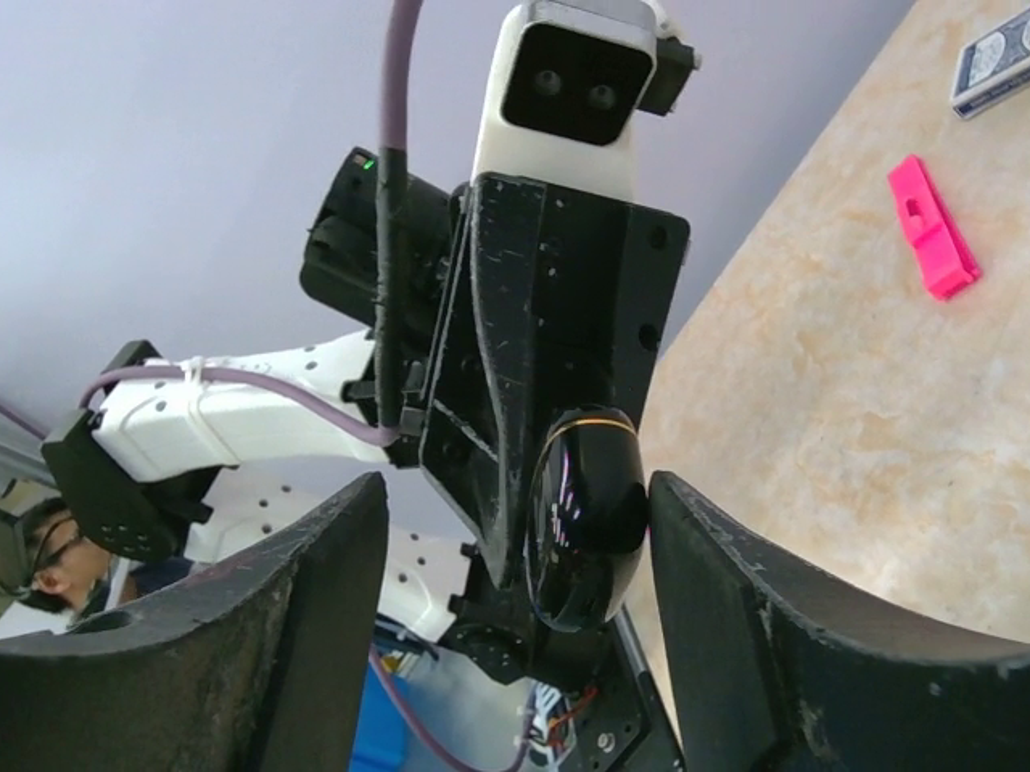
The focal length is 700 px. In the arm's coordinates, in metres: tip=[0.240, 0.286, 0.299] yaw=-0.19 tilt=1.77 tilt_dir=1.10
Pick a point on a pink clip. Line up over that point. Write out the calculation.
Pink clip: at (950, 269)
Going straight down, the gripper lands at: (544, 501)
Offset right in the picture ≈ 0.108 m
Offset up in the picture ≈ 0.301 m
Picture right, in the arm's axes = (cos(yaw), sin(yaw)) = (cos(-0.19), sin(-0.19)) = (0.982, -0.189)
Picture up, in the arm's axes = (-sin(yaw), cos(yaw)) = (0.189, 0.982)
Move = offset right × picture right + offset up × picture up = 0.108 × (0.982, -0.189) + 0.301 × (0.189, 0.982) = (0.163, 0.275) m
Goal = tip + move = (0.240, 0.286) + (0.163, 0.275) = (0.403, 0.561) m
Distance to move = √(0.163² + 0.275²) = 0.320 m
Lined up before the move (within 0.02 m)? 0.320 ≥ 0.02, so no
